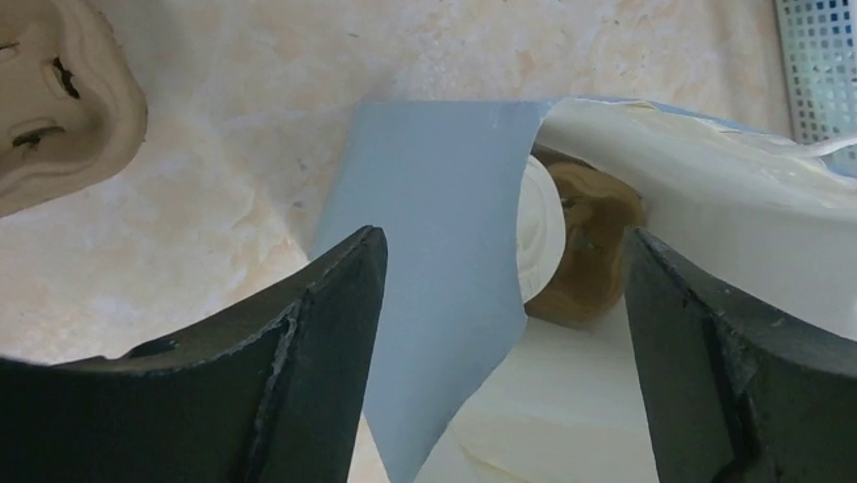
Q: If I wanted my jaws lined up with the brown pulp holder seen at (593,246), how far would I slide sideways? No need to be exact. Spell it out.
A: right six centimetres
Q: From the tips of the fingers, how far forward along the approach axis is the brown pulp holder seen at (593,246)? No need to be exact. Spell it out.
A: fourteen centimetres
